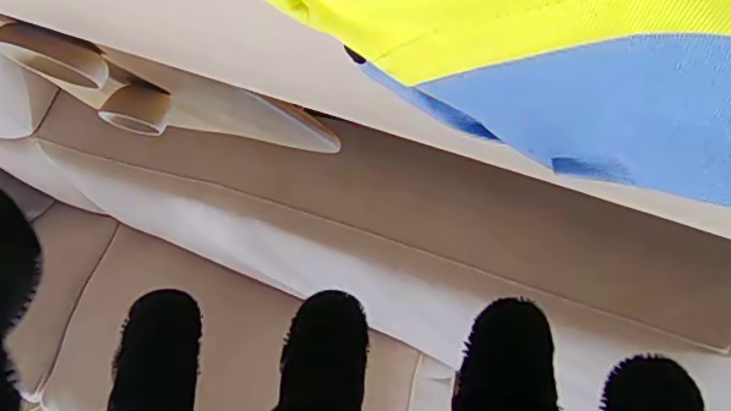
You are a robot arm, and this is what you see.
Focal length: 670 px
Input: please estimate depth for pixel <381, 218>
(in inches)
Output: 23.3 inches
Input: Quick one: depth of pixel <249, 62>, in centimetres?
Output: 56.7 centimetres
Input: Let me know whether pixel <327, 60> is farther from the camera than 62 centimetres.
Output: no
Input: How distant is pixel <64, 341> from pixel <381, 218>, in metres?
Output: 0.368 metres
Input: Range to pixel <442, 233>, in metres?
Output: 0.568 metres
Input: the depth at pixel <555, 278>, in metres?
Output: 0.531 metres
